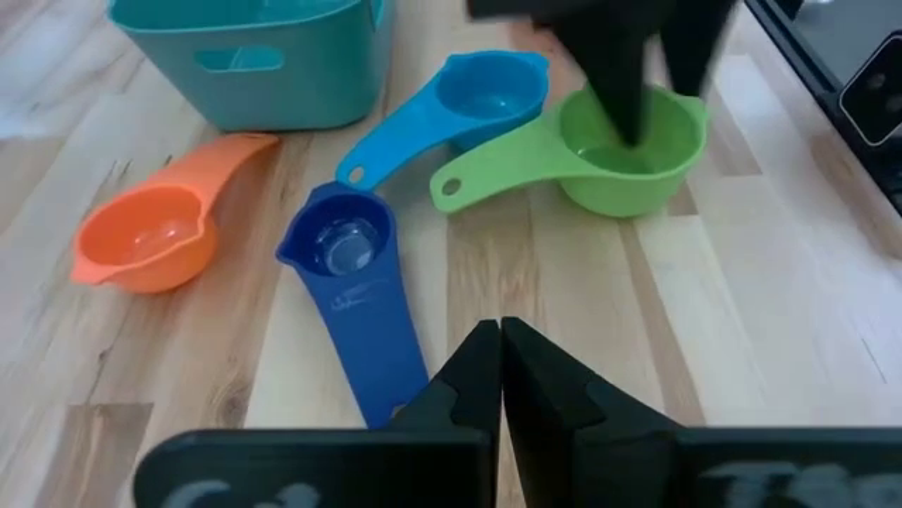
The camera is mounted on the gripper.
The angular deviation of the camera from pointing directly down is 35°.
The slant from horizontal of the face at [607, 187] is 81°.
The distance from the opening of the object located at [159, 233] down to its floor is 2.2 cm.
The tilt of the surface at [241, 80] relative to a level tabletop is 82°.
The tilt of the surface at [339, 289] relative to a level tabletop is 6°.
